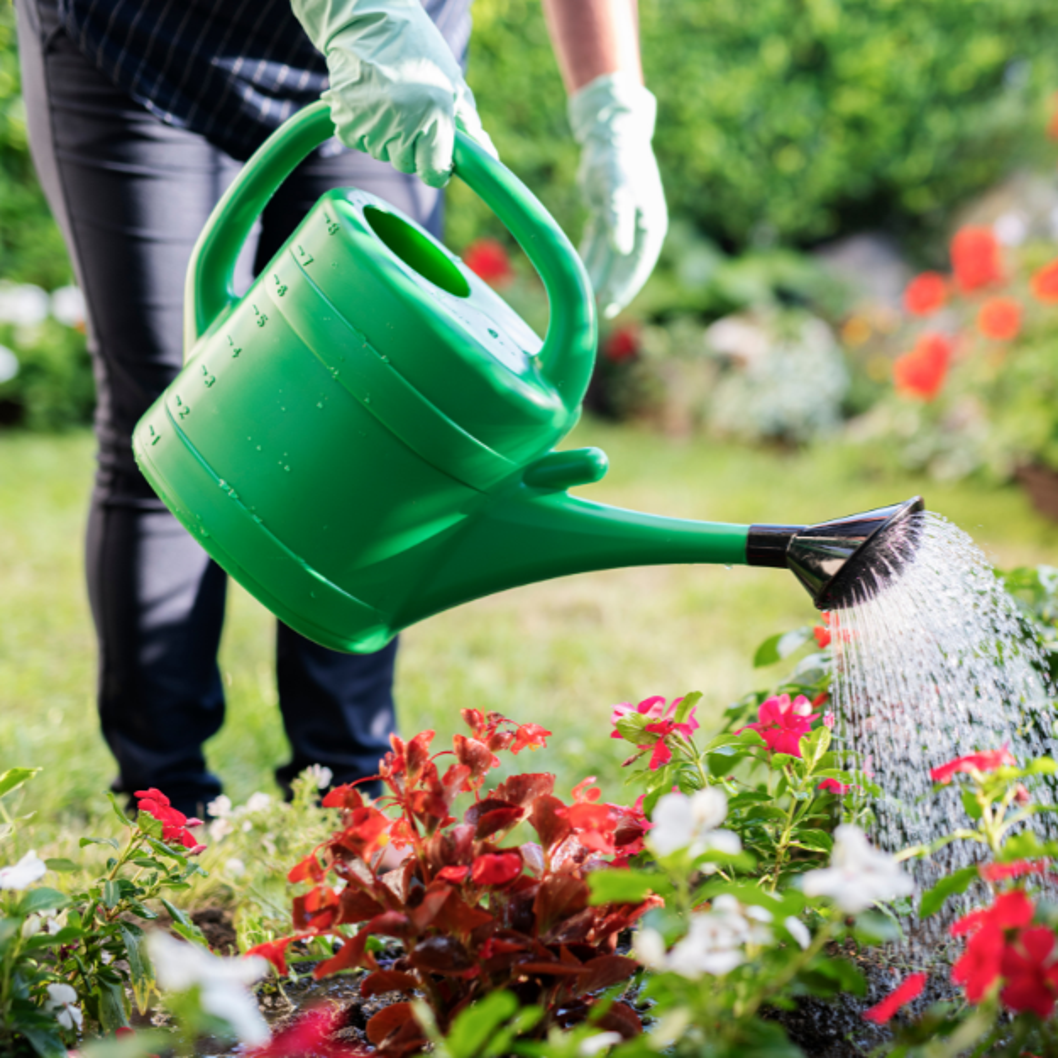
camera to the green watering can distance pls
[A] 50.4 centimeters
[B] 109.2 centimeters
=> B
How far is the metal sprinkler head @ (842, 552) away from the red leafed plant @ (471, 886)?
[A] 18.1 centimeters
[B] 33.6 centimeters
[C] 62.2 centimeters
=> B
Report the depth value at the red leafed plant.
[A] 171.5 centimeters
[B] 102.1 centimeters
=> B
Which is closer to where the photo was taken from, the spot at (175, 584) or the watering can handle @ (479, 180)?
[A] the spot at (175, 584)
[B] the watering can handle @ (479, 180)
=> B
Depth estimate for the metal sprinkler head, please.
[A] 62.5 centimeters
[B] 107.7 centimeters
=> B
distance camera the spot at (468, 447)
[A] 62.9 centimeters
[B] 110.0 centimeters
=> B
